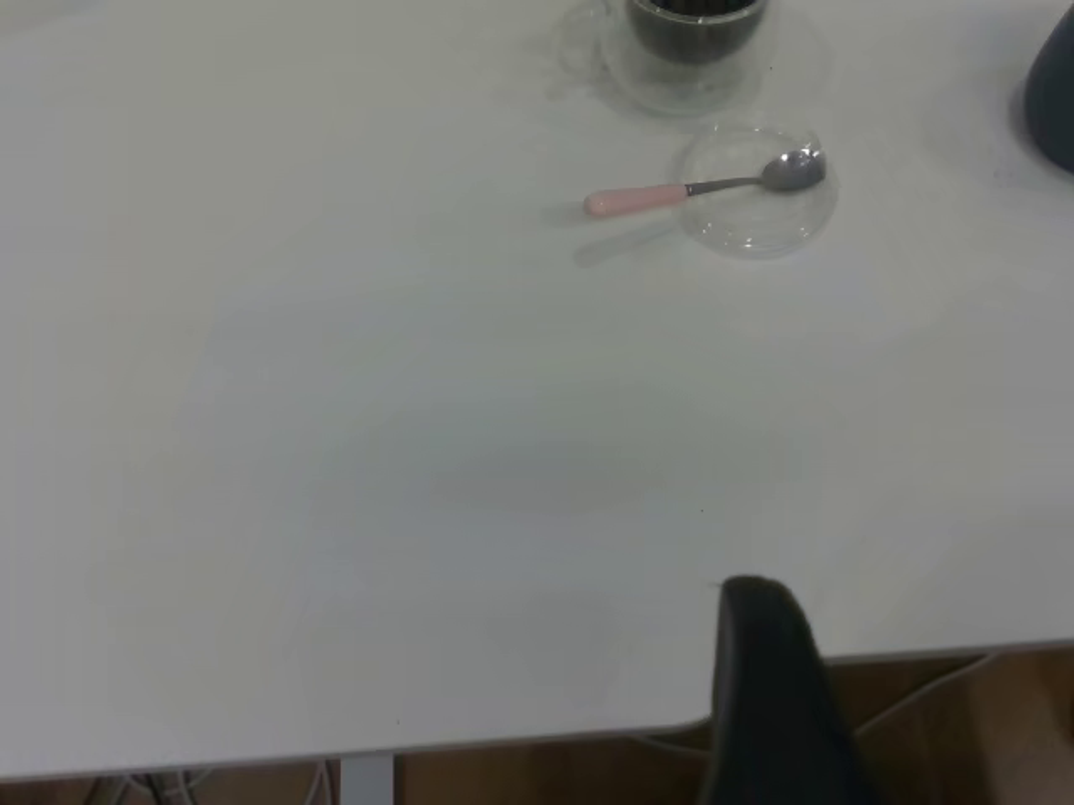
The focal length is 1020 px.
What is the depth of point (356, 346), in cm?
53.2
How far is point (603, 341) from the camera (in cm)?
53.2
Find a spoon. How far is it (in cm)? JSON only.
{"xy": [799, 168], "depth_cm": 57.0}
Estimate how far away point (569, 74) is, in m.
0.61
